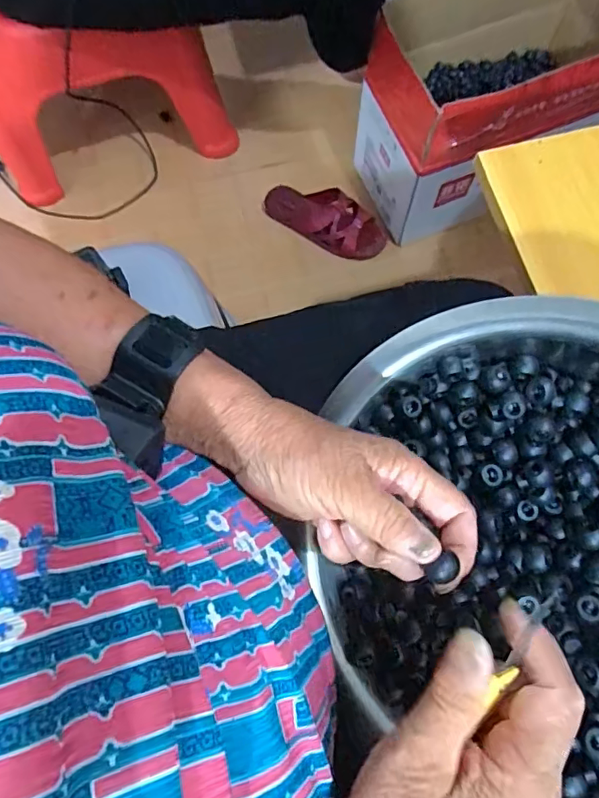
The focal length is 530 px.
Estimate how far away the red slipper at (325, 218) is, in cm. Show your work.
Edge pixels: (273, 188), (381, 252)
Actual size across the line of sight ≈ 22.8 cm
Apparent size = √((381 - 273)² + (252 - 188)²) = 126 px
Distance from the camera = focal length × actual size / apparent size = 530 × 22.8 / 126 = 95.9 cm
